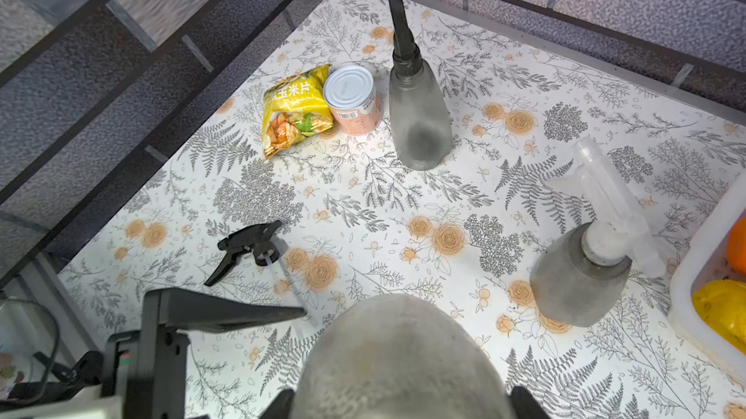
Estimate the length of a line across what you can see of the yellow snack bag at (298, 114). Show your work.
Actual size ≈ 9.7 cm
Edge pixels: (282, 80), (309, 136)
Size in pixels = √((309 - 282)² + (136 - 80)²) = 62 px
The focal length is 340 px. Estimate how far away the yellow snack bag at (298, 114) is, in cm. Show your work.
Depth = focal length · actual size / size in pixels = 340 · 9.7 / 62 = 53.2 cm
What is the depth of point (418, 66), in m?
0.368
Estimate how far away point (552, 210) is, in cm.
43.4
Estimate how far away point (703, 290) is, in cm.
33.3
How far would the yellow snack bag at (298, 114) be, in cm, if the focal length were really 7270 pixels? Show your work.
Depth = focal length · actual size / size in pixels = 7270 · 9.7 / 62 = 1137.4 cm
